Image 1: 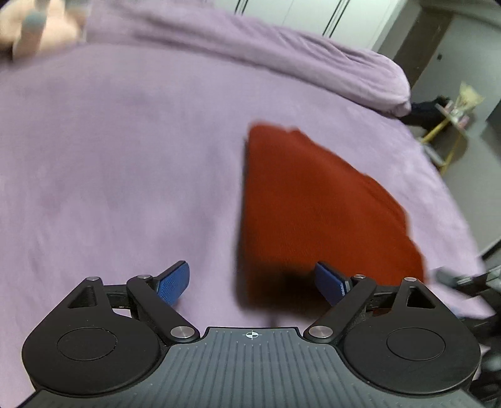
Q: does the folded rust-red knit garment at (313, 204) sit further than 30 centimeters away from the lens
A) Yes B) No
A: B) No
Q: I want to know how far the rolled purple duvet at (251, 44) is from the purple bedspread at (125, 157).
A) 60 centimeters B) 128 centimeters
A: A) 60 centimeters
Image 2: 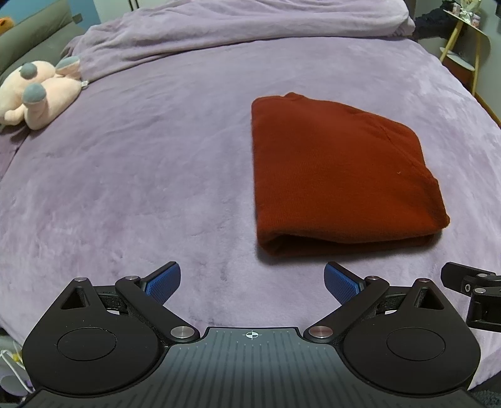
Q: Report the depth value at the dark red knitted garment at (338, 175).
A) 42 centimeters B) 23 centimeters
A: B) 23 centimeters
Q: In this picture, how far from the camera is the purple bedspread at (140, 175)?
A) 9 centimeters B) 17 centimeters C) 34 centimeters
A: C) 34 centimeters
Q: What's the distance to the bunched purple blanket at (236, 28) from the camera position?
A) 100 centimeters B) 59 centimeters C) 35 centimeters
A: B) 59 centimeters
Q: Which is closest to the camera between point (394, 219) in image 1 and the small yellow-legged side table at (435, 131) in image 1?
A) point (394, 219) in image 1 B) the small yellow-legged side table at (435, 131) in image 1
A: A) point (394, 219) in image 1
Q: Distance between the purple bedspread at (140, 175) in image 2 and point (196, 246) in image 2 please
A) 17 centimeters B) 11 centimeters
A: A) 17 centimeters
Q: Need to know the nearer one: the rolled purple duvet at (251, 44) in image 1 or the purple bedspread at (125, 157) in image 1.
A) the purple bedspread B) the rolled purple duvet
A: A) the purple bedspread
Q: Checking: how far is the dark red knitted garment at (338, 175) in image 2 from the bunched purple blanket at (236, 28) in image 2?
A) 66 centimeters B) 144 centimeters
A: A) 66 centimeters
